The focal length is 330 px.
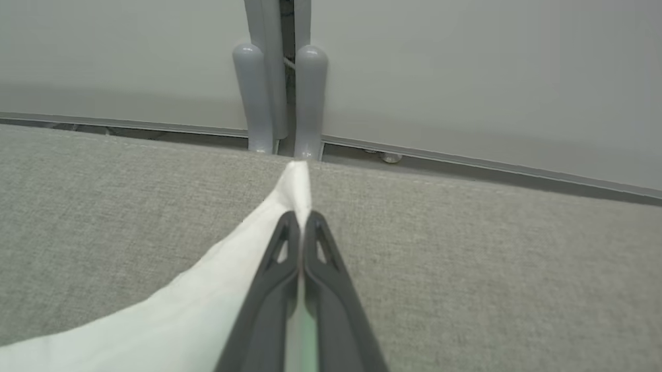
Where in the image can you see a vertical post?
(280, 61)

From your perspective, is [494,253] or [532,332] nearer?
[532,332]

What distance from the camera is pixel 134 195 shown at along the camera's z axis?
0.559ft

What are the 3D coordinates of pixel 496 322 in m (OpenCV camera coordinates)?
(0.074, 0.061, 0.147)

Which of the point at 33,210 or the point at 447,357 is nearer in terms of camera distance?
the point at 447,357

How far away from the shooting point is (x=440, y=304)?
0.150 meters

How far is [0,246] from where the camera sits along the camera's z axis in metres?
0.144

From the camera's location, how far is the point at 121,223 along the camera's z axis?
0.160m

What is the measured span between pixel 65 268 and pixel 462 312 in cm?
18.7

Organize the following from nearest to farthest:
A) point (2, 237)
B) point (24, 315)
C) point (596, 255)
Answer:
point (24, 315)
point (2, 237)
point (596, 255)

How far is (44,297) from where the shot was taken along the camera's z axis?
132 mm

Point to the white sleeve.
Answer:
(148,358)

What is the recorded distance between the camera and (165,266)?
0.148 meters

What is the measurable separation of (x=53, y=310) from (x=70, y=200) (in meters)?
0.064

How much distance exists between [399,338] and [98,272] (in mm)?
141

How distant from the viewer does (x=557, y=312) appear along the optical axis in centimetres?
15.4

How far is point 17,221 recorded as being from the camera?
6.08 inches

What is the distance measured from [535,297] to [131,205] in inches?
8.23

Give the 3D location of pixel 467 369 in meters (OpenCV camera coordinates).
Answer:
(0.056, 0.075, 0.133)
